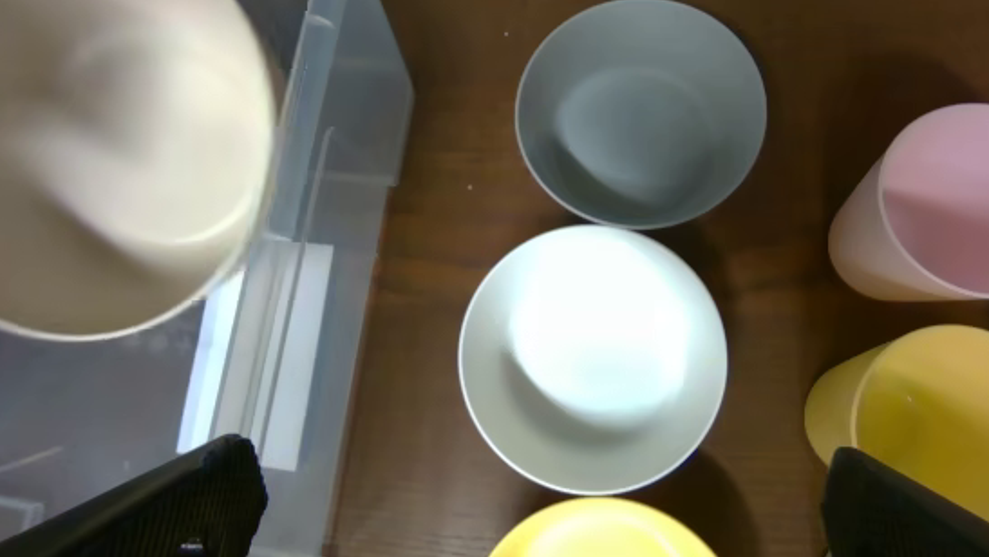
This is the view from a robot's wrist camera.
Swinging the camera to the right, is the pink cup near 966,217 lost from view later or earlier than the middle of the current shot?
later
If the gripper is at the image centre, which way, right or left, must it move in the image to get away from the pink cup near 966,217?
left
